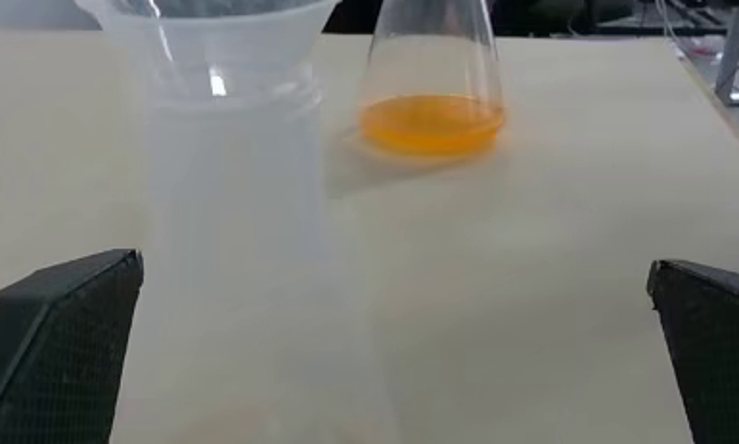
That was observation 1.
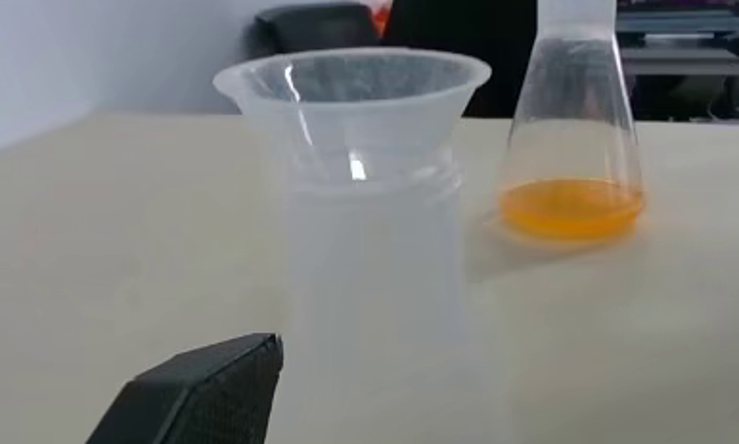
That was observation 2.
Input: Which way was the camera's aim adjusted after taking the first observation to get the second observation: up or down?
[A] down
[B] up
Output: [B] up
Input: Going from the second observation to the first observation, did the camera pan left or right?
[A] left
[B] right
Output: [B] right
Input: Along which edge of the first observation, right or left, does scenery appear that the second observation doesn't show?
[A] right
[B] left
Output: [A] right
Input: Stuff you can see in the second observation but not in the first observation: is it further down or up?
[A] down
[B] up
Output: [B] up
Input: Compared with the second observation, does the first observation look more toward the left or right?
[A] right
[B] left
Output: [A] right
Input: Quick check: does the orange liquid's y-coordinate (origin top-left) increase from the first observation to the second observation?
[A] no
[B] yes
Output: [B] yes
